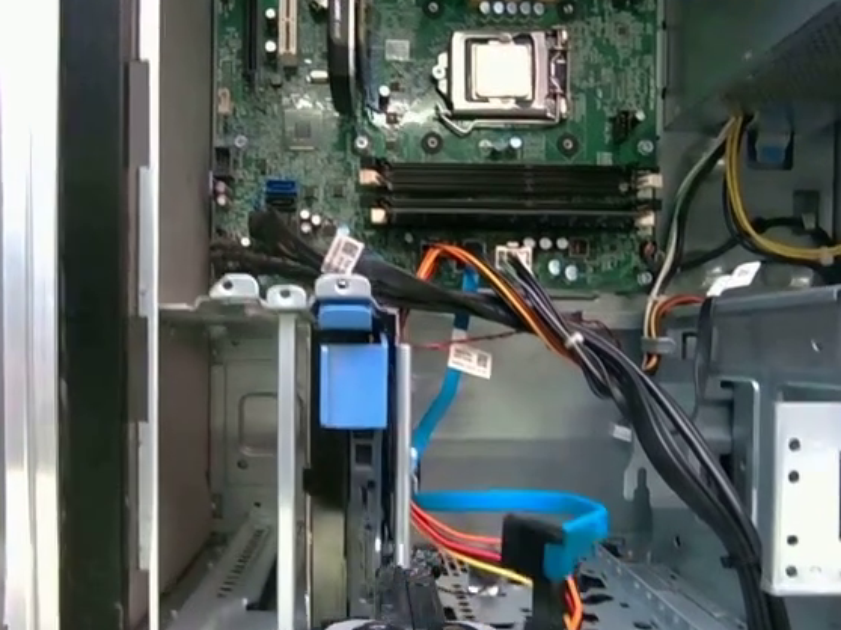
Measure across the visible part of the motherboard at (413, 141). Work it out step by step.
True size ≈ 24.0 cm
Opposite edges: (217, 141), (656, 141)
Apparent size = 656 - 217 = 439 px
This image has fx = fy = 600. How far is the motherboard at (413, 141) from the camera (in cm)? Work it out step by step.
Depth = focal length * true size / apparent size = 600 * 24.0 / 439 = 32.8 cm
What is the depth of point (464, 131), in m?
0.32
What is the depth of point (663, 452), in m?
0.23
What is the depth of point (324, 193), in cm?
32.5
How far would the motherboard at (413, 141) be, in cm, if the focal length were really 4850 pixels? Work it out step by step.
Depth = focal length * true size / apparent size = 4850 * 24.0 / 439 = 265.1 cm
